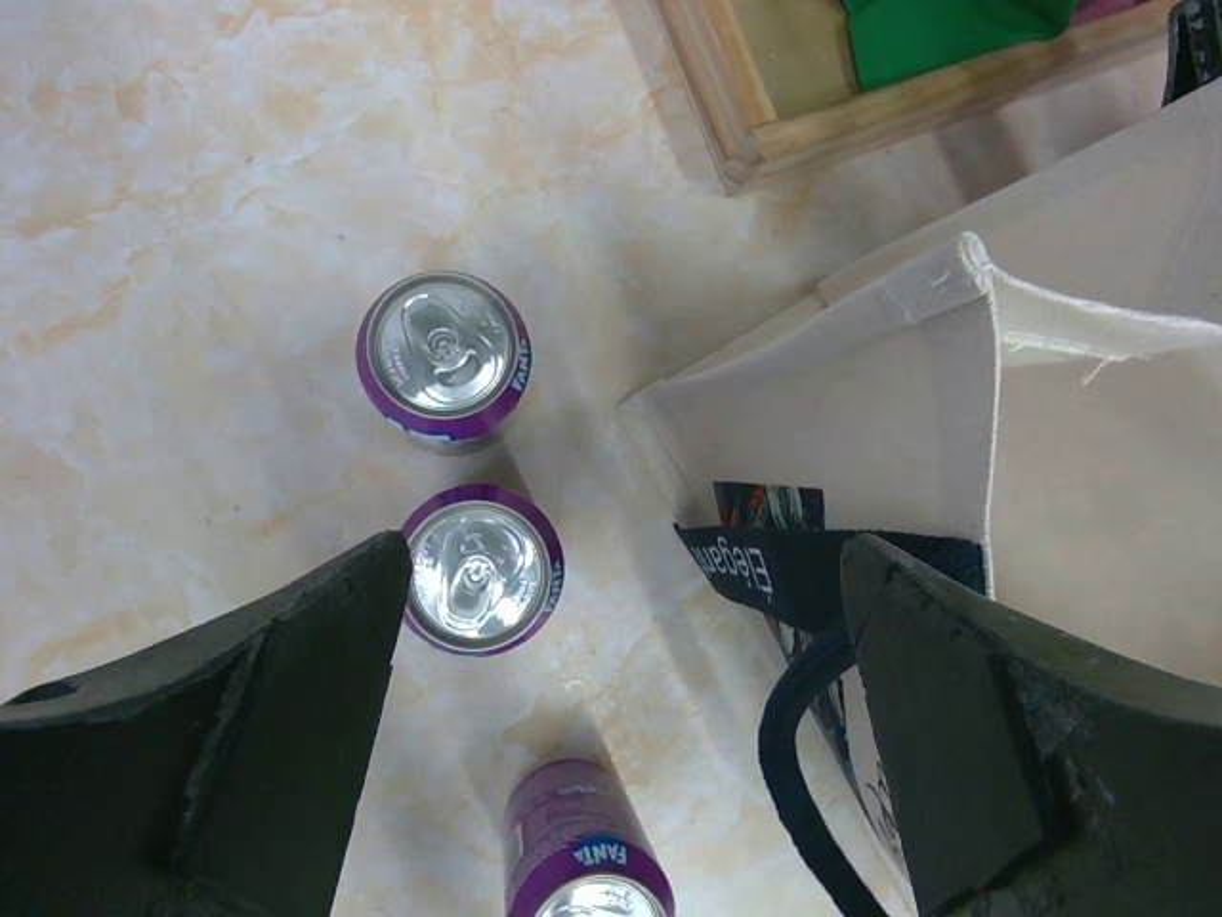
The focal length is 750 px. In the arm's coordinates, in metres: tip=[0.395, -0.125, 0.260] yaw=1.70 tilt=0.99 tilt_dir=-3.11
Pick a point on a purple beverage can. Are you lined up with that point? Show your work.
Purple beverage can: at (579, 858)
Where the gripper would land if it went straight down: (564, 549)
Offset right in the image ≈ 0.001 m
Offset up in the image ≈ -0.113 m
Image right, in the arm's axes = (cos(yaw), sin(yaw)) = (cos(1.70), sin(1.70)) = (-0.129, 0.992)
Image up, in the arm's axes = (-sin(yaw), cos(yaw)) = (-0.992, -0.129)
Move = offset right × image right + offset up × image up = 0.001 × (-0.129, 0.992) + (-0.113) × (-0.992, -0.129) = (0.112, 0.016) m
Goal = tip + move = (0.395, -0.125) + (0.112, 0.016) = (0.507, -0.109) m
Length of the move = √(0.112² + 0.016²) = 0.113 m
Lined up (within 0.02 m)? 0.113 ≥ 0.02, so no
